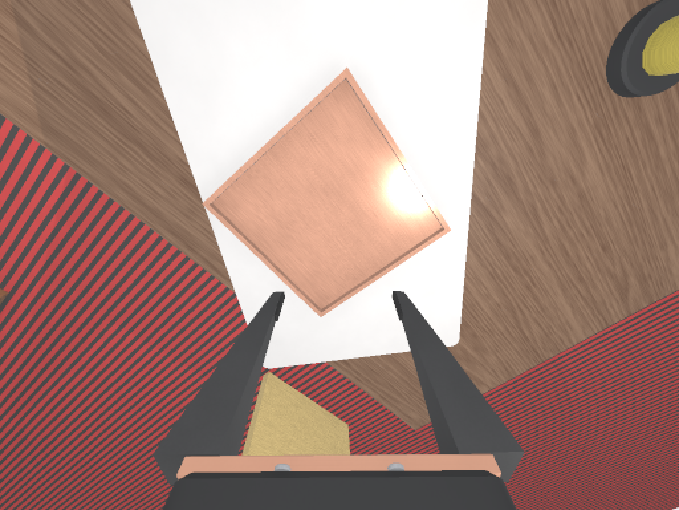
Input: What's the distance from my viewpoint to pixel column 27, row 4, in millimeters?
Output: 266 millimeters.
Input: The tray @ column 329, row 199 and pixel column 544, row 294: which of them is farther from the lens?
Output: Pixel column 544, row 294.
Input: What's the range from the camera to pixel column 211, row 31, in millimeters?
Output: 279 millimeters.
